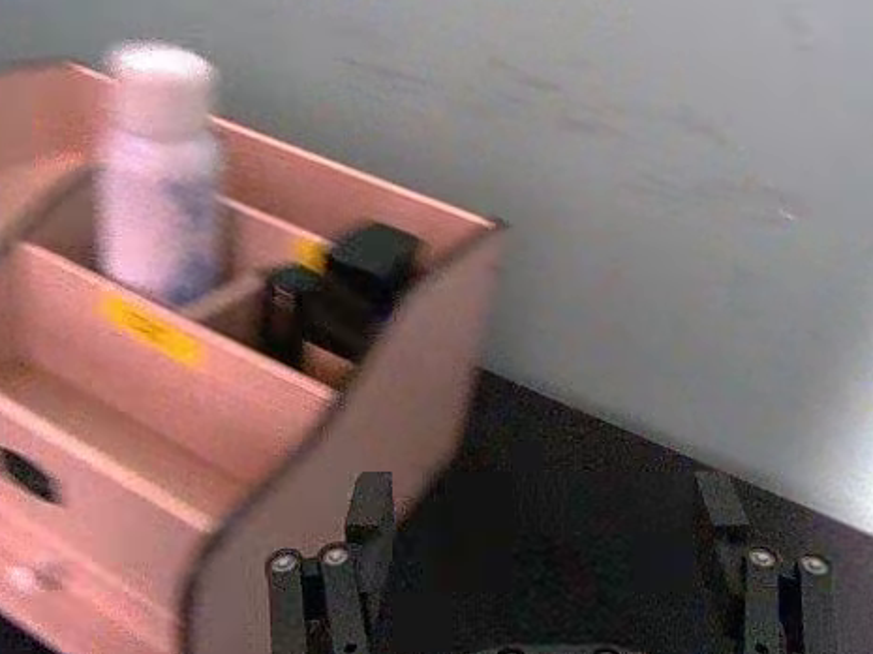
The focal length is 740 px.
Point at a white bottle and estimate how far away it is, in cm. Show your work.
Pixel: (162, 179)
Edges: (100, 174), (220, 174)
Apparent span = 220 - 100 = 120 px
Actual span ≈ 4.4 cm
Depth = focal length × actual span / apparent span = 740 × 4.4 / 120 = 27.1 cm
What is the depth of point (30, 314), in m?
0.31
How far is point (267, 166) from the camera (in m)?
0.38
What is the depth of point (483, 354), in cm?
49.5
